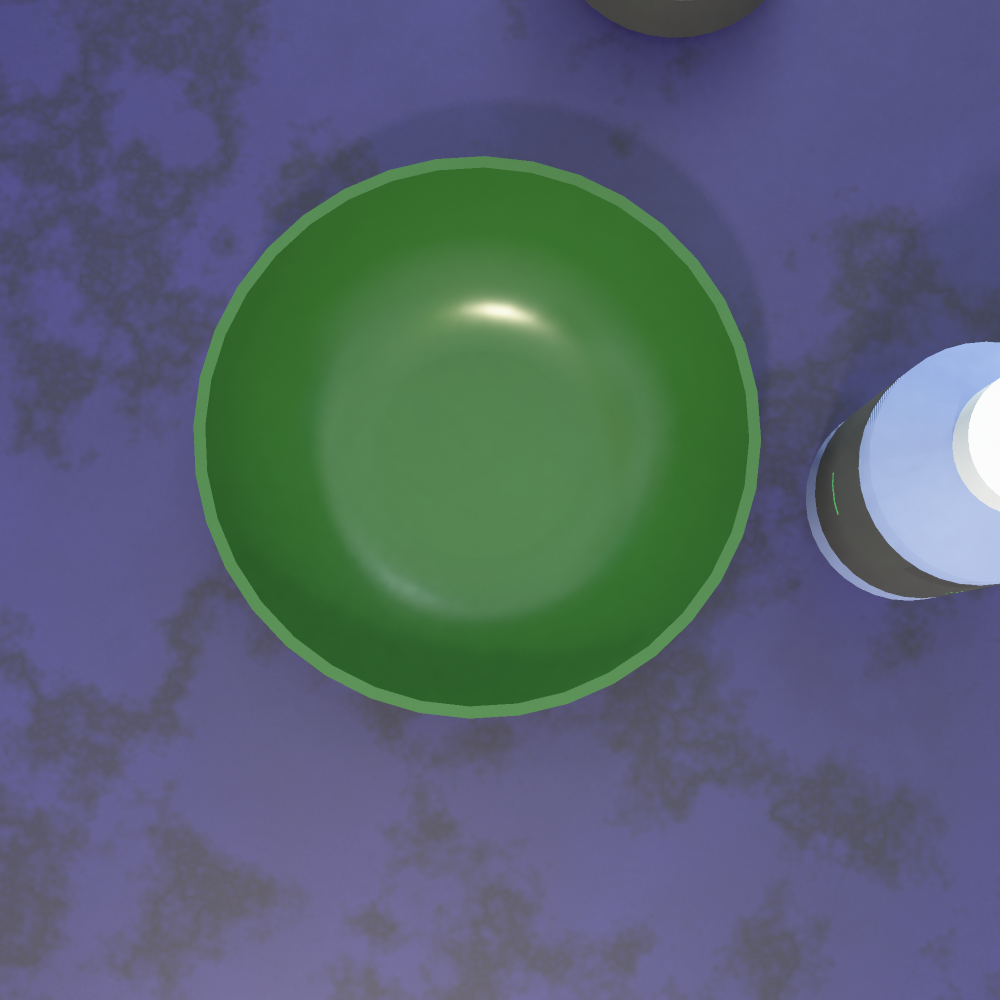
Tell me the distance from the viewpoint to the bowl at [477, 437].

487 mm.

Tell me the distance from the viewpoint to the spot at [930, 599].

486 mm.

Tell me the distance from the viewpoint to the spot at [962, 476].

378 mm.

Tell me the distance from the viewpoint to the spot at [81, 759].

482 mm.

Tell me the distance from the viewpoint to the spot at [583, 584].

477 mm.

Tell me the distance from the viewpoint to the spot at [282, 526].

469 mm.

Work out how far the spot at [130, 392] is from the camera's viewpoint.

493 mm.

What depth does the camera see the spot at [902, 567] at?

424 mm.

